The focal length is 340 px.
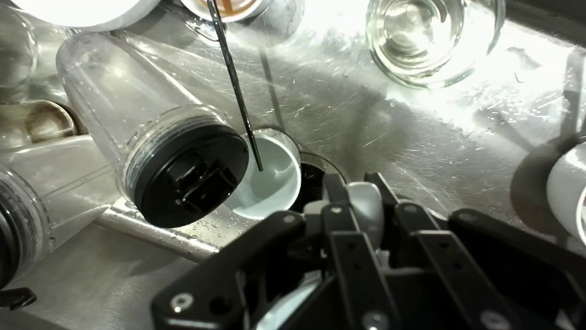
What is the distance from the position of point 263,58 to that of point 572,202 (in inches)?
12.89

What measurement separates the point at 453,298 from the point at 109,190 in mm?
384

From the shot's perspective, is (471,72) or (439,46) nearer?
(439,46)

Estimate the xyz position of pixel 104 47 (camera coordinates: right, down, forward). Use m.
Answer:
(-0.175, -0.109, 0.308)

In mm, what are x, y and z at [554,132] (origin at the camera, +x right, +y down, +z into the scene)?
(265, -35, 343)

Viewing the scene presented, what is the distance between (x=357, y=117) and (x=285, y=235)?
0.906 feet

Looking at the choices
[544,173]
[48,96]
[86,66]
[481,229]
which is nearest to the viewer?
[481,229]

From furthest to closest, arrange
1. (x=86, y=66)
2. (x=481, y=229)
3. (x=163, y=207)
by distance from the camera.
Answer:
(x=86, y=66) → (x=163, y=207) → (x=481, y=229)

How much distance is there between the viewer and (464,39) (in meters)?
0.30

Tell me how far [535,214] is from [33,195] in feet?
1.57

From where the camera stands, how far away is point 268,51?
35.7 cm

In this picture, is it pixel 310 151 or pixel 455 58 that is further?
pixel 310 151

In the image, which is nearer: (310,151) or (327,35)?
(327,35)

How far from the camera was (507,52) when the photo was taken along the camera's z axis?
324mm

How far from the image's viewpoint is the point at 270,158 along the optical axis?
0.37m

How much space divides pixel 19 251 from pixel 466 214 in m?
0.29

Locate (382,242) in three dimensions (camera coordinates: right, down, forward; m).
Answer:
(0.036, 0.032, 0.141)

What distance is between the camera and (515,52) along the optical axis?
1.061ft

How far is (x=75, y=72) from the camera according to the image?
297 mm

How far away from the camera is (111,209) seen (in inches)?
16.64

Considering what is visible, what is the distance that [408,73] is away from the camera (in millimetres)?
308

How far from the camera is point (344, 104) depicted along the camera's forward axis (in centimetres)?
36.4

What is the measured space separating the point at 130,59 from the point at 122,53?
0.041ft
